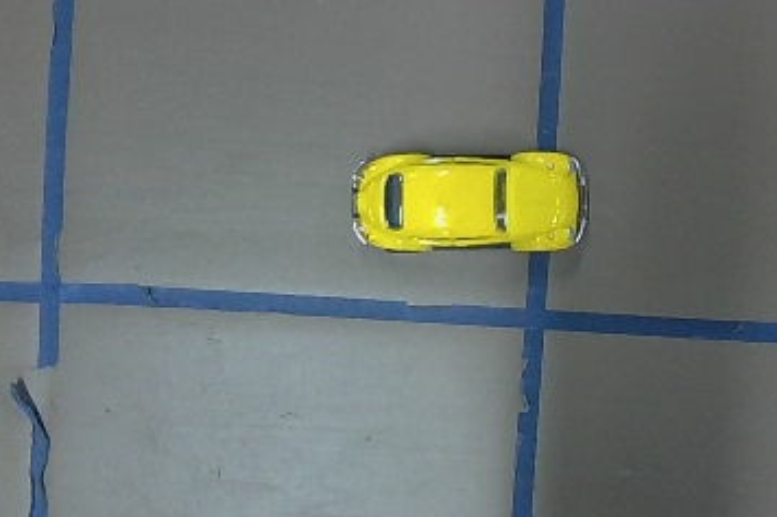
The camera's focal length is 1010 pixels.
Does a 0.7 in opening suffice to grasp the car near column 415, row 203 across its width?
No.
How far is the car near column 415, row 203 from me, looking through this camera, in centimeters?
47.0
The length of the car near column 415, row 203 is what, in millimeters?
112
